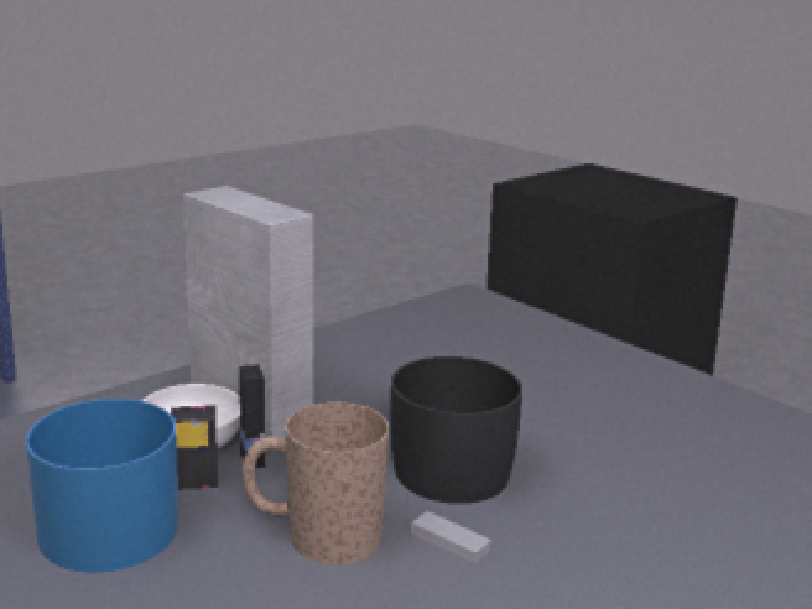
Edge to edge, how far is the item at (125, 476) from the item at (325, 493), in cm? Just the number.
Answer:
5.2
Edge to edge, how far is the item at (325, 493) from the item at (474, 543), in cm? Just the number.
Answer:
2.4
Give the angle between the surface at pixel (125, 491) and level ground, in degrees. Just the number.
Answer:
89
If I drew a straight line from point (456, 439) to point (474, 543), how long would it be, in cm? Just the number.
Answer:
8.5
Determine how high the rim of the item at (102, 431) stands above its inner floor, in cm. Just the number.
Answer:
8.6
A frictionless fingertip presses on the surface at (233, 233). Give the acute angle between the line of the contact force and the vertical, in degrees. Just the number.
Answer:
90
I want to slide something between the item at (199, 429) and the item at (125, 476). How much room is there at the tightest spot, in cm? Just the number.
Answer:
1.6
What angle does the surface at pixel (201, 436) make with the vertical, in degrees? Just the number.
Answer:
0
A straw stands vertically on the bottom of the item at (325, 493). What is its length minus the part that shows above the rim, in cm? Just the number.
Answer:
9.7
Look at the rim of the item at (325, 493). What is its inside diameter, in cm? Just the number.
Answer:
7.7
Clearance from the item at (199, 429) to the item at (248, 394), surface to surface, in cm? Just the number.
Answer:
2.5
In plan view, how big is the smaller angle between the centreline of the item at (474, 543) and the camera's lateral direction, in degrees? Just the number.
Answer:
36
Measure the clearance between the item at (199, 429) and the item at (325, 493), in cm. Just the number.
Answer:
7.0
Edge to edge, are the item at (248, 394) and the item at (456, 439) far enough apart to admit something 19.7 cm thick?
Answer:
no
